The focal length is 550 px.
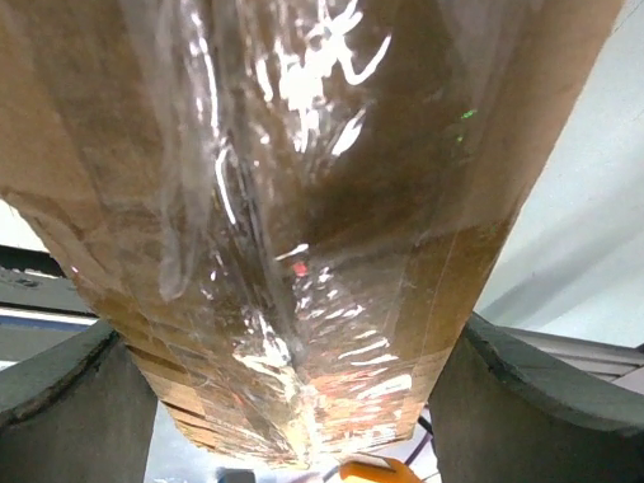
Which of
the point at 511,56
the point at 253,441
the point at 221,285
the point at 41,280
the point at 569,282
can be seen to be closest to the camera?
the point at 511,56

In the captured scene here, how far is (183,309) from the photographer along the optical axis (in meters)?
0.077

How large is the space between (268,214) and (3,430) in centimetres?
3.9

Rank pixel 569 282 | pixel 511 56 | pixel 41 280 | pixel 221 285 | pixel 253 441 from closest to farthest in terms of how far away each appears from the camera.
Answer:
pixel 511 56, pixel 221 285, pixel 253 441, pixel 41 280, pixel 569 282

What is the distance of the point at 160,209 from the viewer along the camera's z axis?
62 mm

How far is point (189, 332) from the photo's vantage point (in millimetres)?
82

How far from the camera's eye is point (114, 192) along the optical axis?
6.0 cm

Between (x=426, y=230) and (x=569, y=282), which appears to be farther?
(x=569, y=282)

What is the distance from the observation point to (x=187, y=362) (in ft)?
0.302

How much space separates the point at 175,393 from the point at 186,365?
1.7 cm

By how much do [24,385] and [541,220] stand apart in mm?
389

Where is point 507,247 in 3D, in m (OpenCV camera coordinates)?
(0.144, 0.004, 0.429)

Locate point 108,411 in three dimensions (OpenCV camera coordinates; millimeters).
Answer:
(-37, 30, 95)

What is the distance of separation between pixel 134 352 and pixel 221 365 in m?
0.017

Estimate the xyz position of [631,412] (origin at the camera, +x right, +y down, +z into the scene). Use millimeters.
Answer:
(37, 21, 67)

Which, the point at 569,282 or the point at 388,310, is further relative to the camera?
the point at 569,282

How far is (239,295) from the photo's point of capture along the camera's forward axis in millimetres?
74

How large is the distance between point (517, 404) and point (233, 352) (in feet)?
0.141

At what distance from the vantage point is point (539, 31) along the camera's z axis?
0.049 metres

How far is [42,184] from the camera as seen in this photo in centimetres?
5.9

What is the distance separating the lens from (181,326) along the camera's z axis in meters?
0.081

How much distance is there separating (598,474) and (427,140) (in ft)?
0.131

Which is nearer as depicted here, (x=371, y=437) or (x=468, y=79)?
(x=468, y=79)
